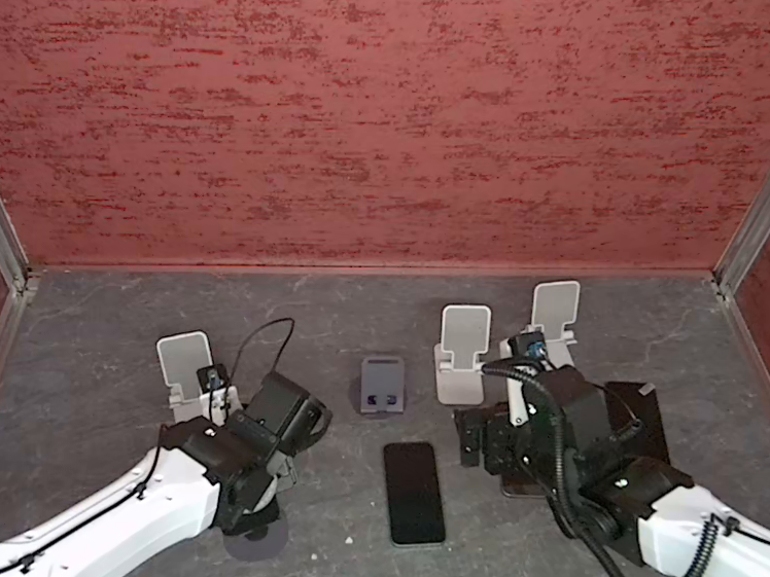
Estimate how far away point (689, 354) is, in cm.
113.5
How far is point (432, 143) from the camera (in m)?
1.063
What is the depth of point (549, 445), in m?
0.647
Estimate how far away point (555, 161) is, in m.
1.099
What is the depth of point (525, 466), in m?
0.732
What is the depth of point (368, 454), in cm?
102.0
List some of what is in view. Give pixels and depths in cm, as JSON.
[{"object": "black phone", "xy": [420, 518], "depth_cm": 95.1}]
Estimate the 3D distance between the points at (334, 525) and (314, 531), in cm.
2.6
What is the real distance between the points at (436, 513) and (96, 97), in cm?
72.4
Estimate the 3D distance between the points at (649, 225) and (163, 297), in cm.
78.5
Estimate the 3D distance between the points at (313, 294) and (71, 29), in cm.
51.0
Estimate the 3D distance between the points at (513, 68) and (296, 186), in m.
0.351
